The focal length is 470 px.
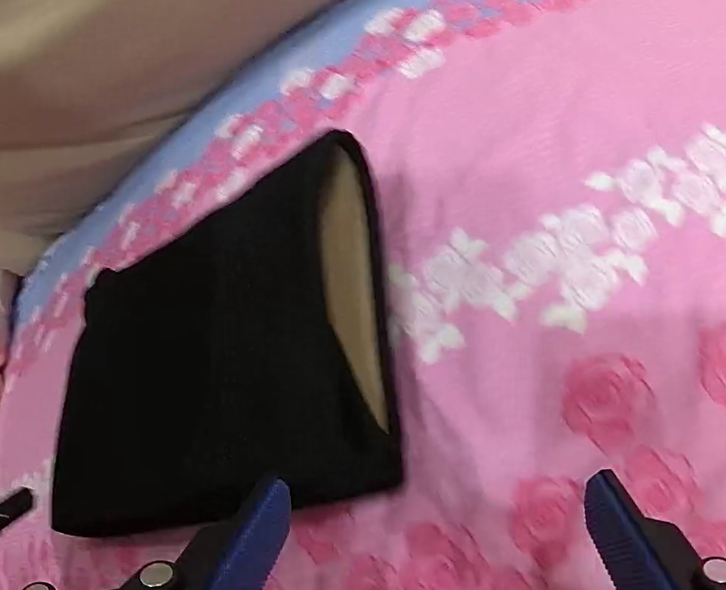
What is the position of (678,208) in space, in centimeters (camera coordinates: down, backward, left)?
(-4.3, -17.3, -13.6)

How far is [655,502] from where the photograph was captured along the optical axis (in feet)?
0.426

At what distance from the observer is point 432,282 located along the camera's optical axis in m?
0.222

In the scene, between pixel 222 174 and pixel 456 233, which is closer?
pixel 456 233

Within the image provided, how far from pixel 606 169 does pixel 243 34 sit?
0.368 meters

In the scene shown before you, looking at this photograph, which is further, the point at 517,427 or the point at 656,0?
the point at 656,0

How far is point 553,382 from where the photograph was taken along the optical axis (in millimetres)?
170

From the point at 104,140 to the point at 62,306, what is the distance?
26.2cm

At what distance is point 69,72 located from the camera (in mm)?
358

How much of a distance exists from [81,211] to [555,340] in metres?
0.676

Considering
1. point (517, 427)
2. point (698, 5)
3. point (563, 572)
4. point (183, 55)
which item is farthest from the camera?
point (183, 55)

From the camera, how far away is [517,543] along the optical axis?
148mm

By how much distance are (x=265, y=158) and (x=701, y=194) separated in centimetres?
35.8

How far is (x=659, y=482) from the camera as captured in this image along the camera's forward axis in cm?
13.2

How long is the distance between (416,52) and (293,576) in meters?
0.370

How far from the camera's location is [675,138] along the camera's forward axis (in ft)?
0.619

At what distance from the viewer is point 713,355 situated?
0.458 ft

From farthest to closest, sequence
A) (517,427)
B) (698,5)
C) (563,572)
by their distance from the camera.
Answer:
(698,5) → (517,427) → (563,572)

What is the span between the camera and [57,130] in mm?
434

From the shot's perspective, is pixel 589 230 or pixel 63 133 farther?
pixel 63 133

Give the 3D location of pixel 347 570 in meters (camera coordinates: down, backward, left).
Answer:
(0.119, -0.181, 0.010)

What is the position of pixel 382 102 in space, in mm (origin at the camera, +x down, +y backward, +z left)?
(-144, -332, -11)

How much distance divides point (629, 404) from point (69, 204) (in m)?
0.698
